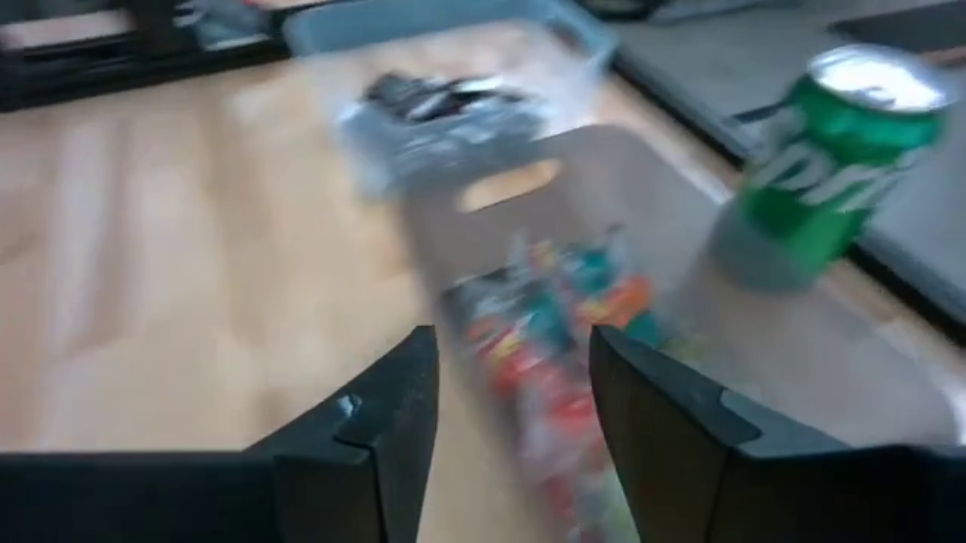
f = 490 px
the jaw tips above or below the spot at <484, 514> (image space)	Above
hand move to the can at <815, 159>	Right: 14 centimeters, up: 2 centimeters, forward: 13 centimeters
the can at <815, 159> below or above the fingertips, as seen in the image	Above
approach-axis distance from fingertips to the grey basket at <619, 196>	20 centimeters
